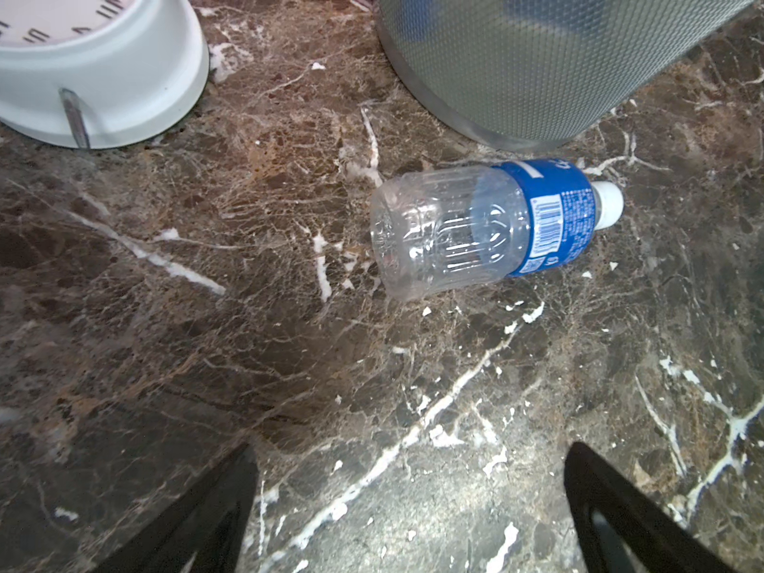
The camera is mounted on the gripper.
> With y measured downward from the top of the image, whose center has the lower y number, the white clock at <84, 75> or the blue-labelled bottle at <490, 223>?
the white clock
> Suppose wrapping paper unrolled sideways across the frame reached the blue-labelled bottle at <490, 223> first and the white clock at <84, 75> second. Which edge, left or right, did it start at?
right
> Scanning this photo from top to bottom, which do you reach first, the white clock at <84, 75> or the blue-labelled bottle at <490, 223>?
the white clock
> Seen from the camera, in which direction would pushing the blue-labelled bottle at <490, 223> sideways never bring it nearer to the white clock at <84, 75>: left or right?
right
